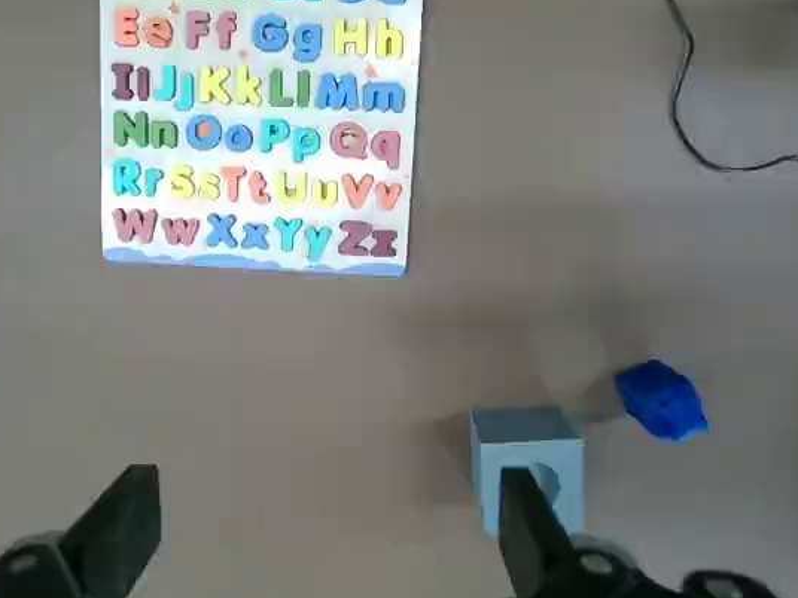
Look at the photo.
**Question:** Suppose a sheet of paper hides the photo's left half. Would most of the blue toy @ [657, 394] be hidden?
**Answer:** No.

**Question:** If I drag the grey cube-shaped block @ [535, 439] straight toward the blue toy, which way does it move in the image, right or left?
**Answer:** Right.

